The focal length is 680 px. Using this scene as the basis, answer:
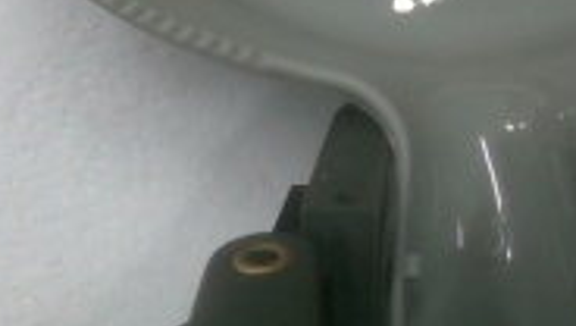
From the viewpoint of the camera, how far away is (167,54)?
121 mm

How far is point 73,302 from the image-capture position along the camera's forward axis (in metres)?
0.119

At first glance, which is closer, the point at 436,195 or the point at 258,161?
the point at 436,195

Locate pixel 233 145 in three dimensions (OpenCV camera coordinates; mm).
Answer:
(-9, -3, 122)

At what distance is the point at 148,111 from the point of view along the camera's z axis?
0.127m

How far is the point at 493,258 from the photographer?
0.258 ft

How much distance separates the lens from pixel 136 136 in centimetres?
12.6

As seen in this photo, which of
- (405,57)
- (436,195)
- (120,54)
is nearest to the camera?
(436,195)

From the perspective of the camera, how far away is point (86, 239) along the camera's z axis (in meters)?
0.122

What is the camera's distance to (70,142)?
0.416 ft

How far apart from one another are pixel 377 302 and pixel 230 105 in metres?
0.052

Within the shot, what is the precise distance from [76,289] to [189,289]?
0.058 feet

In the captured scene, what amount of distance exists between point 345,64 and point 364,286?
0.132 feet

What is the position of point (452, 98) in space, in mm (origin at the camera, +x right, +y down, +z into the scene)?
(23, -9, 93)

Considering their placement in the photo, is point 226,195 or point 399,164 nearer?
point 399,164

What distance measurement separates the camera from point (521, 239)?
79 millimetres

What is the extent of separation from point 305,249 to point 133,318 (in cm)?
5.4

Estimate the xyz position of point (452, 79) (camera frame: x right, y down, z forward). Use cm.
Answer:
(2.4, -1.2, 9.6)

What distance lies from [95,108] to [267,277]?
0.069 meters

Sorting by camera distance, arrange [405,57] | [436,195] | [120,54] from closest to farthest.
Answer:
1. [436,195]
2. [405,57]
3. [120,54]

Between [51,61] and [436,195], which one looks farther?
[51,61]

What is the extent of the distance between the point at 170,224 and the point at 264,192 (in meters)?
0.017

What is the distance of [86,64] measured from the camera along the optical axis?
13.1cm
